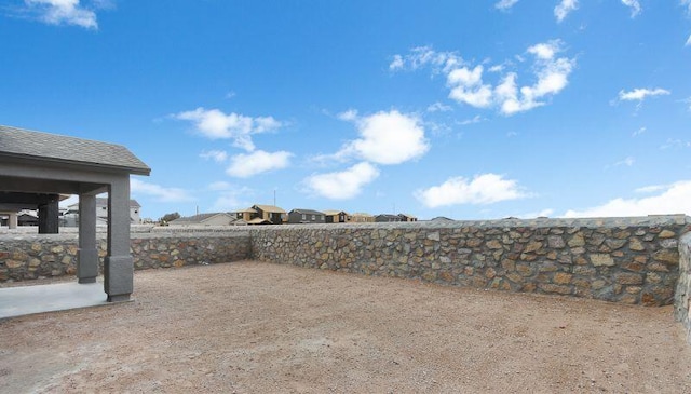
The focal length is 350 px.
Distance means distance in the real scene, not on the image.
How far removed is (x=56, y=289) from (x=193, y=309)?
424cm

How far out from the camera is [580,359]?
3807 mm

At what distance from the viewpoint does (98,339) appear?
473cm

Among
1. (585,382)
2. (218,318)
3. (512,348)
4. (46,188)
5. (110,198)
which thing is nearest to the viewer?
(585,382)

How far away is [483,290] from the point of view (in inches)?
285

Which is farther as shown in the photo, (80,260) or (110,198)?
(80,260)

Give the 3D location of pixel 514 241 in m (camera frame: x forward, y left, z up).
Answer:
(6.96, -3.32, -0.87)

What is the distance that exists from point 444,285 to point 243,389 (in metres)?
5.70

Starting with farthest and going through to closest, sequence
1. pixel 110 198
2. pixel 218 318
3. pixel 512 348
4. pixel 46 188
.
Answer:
pixel 46 188 → pixel 110 198 → pixel 218 318 → pixel 512 348

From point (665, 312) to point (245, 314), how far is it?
20.9 feet

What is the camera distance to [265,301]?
6734mm

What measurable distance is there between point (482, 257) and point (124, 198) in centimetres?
733

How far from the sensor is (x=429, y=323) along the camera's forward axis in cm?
517

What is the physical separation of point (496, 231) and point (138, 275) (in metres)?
9.77

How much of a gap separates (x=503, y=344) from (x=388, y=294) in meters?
3.13

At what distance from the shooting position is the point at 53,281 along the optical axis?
31.4 feet

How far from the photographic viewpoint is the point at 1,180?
7.40 meters

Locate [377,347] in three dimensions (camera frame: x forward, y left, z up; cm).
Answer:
(419, -38, -178)

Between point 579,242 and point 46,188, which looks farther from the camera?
point 46,188

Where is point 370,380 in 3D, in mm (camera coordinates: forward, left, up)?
(3330, -238, -1725)

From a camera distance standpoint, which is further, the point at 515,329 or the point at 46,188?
the point at 46,188

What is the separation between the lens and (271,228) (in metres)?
13.5

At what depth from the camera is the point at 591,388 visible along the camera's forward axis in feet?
10.5
